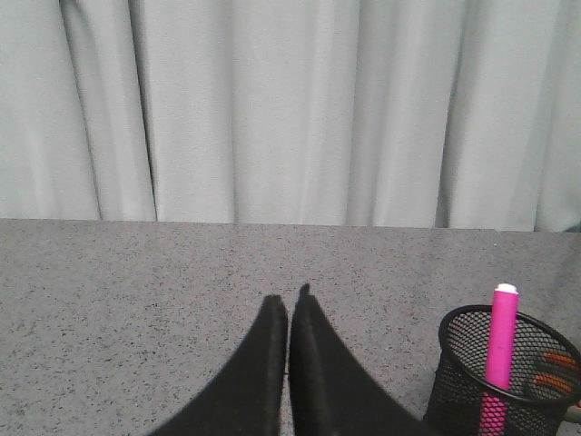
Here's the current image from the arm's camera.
[request] Find the depth of the surface at (478, 344).
[reply] 32.9 centimeters
[request] Estimate how far from the lens the surface at (28, 231) is.
[reply] 55.9 centimeters
[request] Find the depth of the surface at (67, 197).
[reply] 58.3 centimeters
[request] Give me the range from the camera to the surface at (448, 324).
[reply] 30.8 centimeters
[request] The surface at (375, 107) vs the surface at (545, 329): is the first one farther from the camera? (Y/N)
[reply] Y
[request] What depth does the camera see the surface at (231, 240) at?
[reply] 57.6 centimeters
